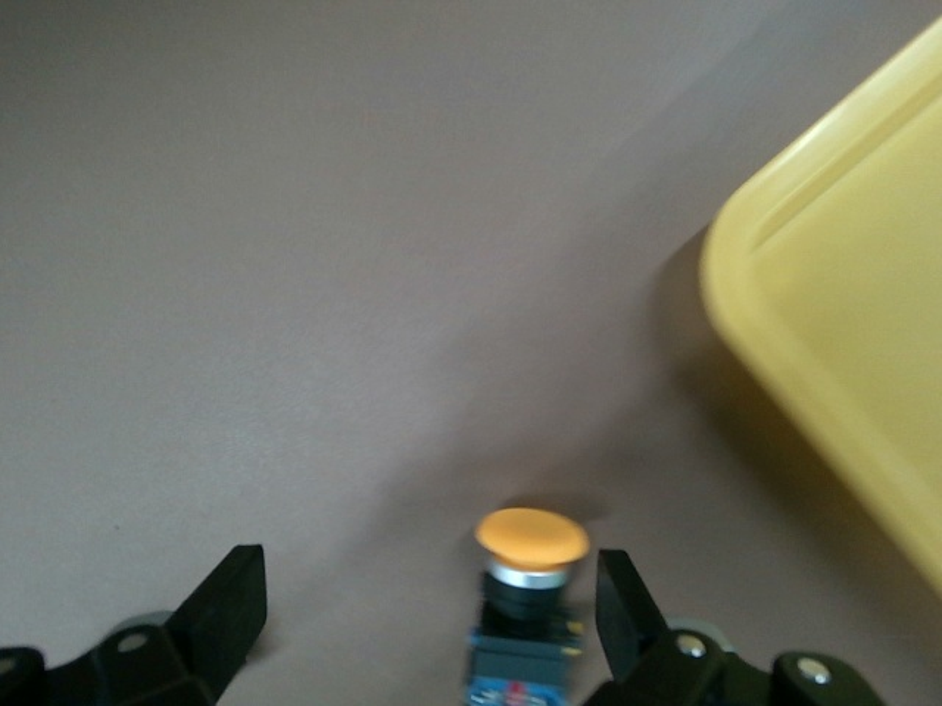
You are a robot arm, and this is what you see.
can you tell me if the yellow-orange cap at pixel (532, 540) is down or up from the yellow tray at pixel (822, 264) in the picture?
down
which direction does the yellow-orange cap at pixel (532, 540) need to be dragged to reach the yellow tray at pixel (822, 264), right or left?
right
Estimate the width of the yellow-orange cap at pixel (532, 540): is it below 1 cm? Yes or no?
No.
